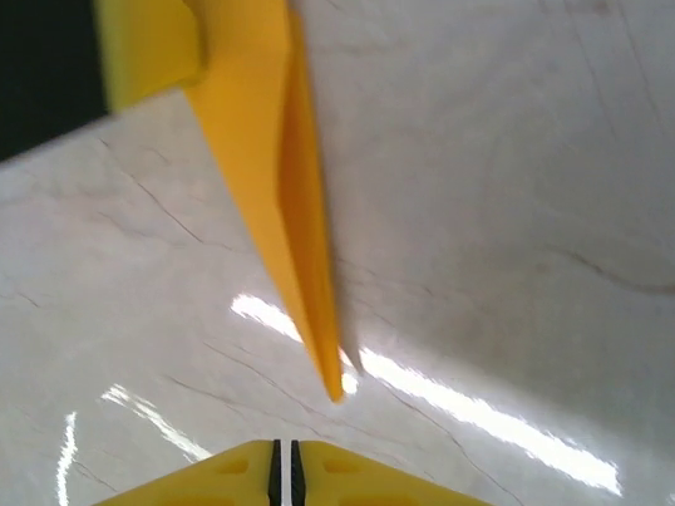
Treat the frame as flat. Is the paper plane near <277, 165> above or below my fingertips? above
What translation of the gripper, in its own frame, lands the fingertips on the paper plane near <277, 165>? left 2 millimetres, then up 43 millimetres, then forward 57 millimetres
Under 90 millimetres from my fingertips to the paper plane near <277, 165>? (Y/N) Y
